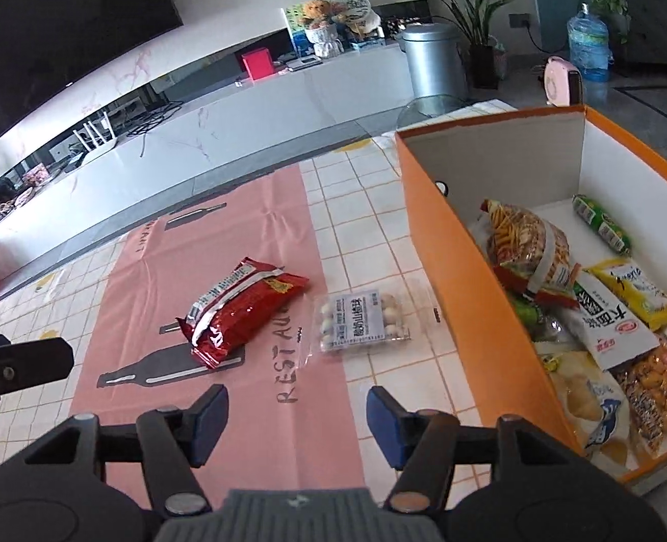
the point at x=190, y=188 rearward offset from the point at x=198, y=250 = 115 cm
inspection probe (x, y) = not found
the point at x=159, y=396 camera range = 29 cm
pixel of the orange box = x=447, y=245
